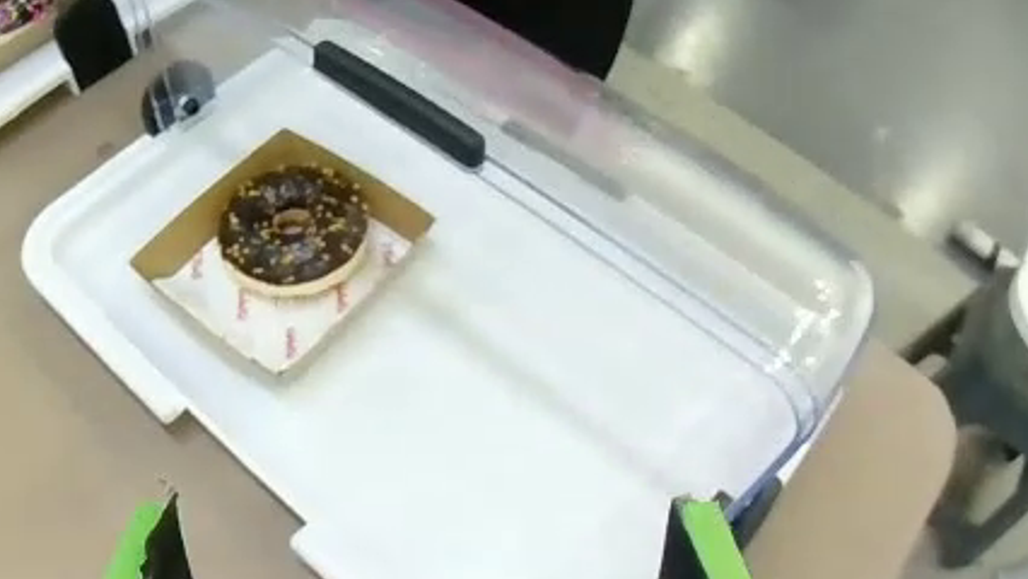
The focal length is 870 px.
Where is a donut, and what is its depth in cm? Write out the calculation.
Location: (295, 223)
Edge pixels: (220, 230), (368, 230)
Size in pixels = 368 - 220 = 148 px
Physical size ≈ 9.2 cm
Depth = focal length · physical size / size in pixels = 870 · 9.2 / 148 = 54.1 cm
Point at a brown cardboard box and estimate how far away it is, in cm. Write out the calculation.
Location: (278, 334)
Edge pixels: (205, 326), (360, 171)
Size in pixels = √((360 - 205)² + (326 - 171)²) = 219 px
Physical size ≈ 13.9 cm
Depth = focal length · physical size / size in pixels = 870 · 13.9 / 219 = 55.2 cm
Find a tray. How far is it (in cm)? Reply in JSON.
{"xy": [488, 519], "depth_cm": 45.2}
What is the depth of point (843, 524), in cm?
45.2
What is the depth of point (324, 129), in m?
0.61
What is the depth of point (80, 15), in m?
0.60
